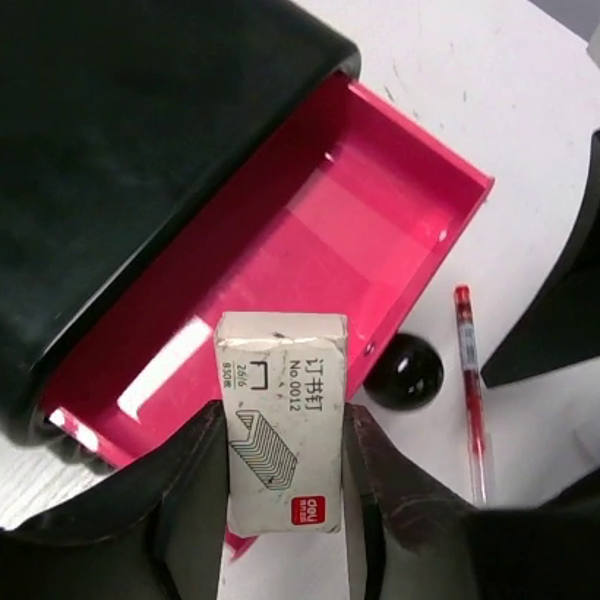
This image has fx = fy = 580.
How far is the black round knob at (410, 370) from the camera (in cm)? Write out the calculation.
Actual span ≈ 2.9 cm
Edge pixels: (388, 408), (428, 343)
Apparent span = √((428 - 388)² + (408 - 343)²) = 76 px
Distance = focal length × actual span / apparent span = 580 × 2.9 / 76 = 22.1 cm
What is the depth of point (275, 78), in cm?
20.0
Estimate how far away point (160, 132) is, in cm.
18.7
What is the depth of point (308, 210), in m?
0.241
